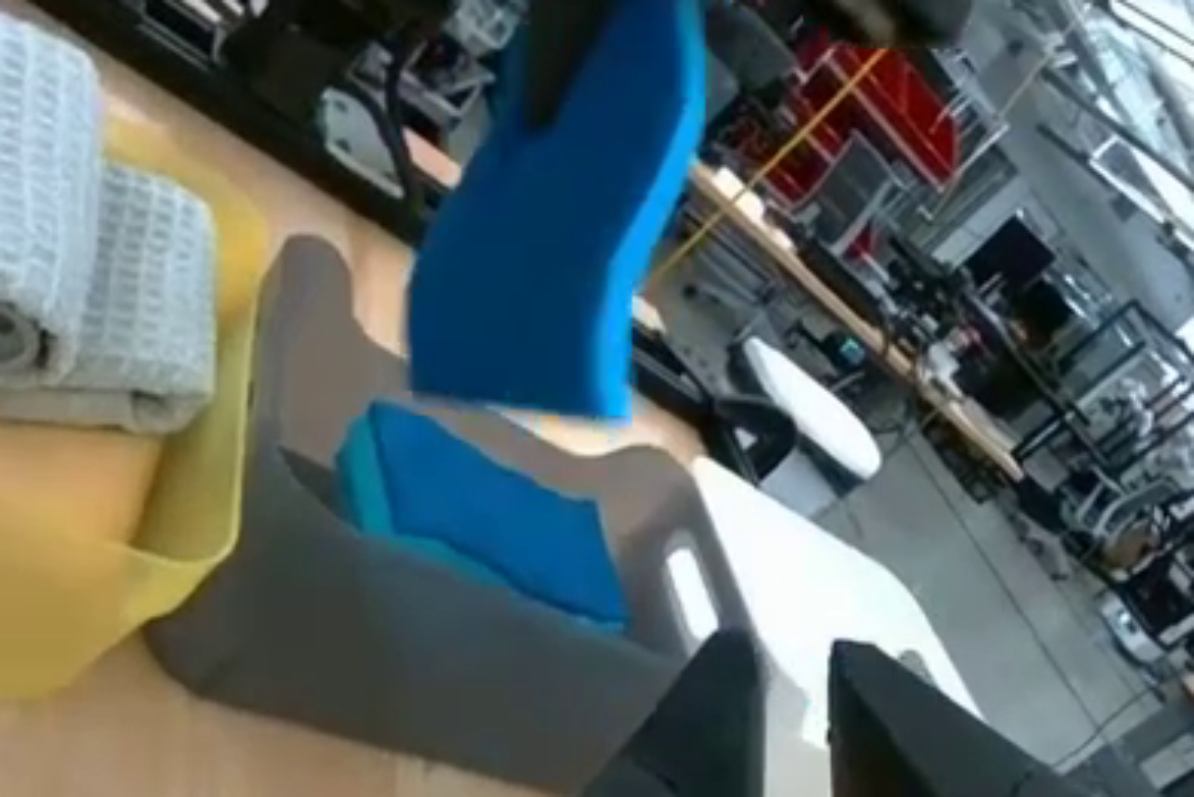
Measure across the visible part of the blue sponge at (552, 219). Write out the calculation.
True size ≈ 9.3 cm
Edges: (504, 404), (602, 32)
Apparent size = √((602 − 504)² + (404 − 32)²) = 385 px
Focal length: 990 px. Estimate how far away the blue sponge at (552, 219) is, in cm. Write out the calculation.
Distance from the camera = focal length × true size ÷ apparent size = 990 × 9.3 ÷ 385 = 23.9 cm
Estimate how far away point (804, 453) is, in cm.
219.3
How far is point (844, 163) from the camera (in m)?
4.223
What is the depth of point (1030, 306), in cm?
447.7
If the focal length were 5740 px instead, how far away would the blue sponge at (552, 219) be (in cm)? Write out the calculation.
Distance from the camera = focal length × true size ÷ apparent size = 5740 × 9.3 ÷ 385 = 138.7 cm
